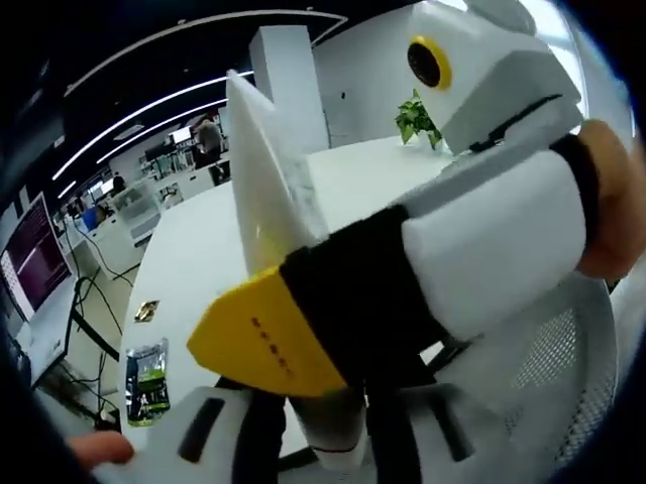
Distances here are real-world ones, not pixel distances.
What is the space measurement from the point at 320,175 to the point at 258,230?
797 millimetres

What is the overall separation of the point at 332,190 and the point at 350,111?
2.95 metres

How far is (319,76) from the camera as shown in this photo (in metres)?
2.97

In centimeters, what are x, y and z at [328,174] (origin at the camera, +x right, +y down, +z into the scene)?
(0.7, -26.4, 80.7)

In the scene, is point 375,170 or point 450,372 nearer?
point 450,372

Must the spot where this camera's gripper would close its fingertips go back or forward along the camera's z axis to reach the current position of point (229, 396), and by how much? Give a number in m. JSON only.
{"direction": "back", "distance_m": 0.071}

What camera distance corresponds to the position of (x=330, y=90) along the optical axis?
296.1cm

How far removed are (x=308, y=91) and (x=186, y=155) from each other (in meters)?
2.03

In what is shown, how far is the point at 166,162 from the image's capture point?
3194 mm

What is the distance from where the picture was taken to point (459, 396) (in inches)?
1.75

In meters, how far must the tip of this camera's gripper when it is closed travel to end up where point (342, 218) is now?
0.40

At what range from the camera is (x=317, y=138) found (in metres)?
2.87

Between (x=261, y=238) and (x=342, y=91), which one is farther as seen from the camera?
(x=342, y=91)

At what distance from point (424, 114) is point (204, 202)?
3.558ft

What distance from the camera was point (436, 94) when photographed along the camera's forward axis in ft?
0.24

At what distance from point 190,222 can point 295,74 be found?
2.70 meters

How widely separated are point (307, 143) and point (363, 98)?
110.6 centimetres

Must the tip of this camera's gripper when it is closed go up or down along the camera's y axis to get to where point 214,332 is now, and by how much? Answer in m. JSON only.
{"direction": "up", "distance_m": 0.028}

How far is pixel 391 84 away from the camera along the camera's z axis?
6.929ft

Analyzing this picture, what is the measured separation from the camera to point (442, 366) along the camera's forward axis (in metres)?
0.19

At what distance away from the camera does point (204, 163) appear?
81.49 inches

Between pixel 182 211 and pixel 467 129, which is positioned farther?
pixel 182 211

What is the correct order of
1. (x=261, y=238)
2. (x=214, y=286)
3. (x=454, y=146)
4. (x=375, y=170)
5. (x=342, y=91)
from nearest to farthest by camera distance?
(x=261, y=238) < (x=454, y=146) < (x=214, y=286) < (x=375, y=170) < (x=342, y=91)

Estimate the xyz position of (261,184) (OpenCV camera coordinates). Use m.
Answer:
(-0.019, -0.018, 0.060)

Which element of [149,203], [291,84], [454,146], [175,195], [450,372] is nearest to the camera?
[454,146]

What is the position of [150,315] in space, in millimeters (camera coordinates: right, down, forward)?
(-365, 151, 310)

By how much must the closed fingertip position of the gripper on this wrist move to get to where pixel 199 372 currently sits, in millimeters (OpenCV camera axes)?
(-176, 132, 93)
